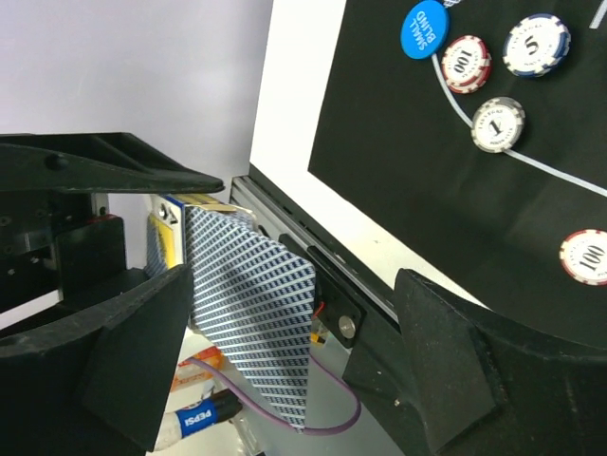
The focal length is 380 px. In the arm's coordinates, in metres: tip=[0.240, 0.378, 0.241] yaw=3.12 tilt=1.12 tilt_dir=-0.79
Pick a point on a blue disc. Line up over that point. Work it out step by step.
Blue disc: at (424, 28)
Where the gripper would land: (294, 273)
Gap right in the picture ≈ -0.125 m, ignoring height (the point only appears right of the landing spot because of the viewpoint)
Gap up in the picture ≈ 0.163 m
Picture right, in the arm's axes = (cos(yaw), sin(yaw)) = (cos(3.12), sin(3.12)) = (-1.000, 0.022)
Picture up, in the arm's axes = (-sin(yaw), cos(yaw)) = (-0.022, -1.000)
Move = gap right × picture right + gap up × picture up = -0.125 × (-1.000, 0.022) + 0.163 × (-0.022, -1.000) = (0.121, -0.166) m
Goal = tip + move = (0.240, 0.378) + (0.121, -0.166) = (0.361, 0.212) m
Length of the move = √(0.121² + (-0.166)²) = 0.205 m
Lined up before moving (within 0.02 m)? 0.205 ≥ 0.02, so no
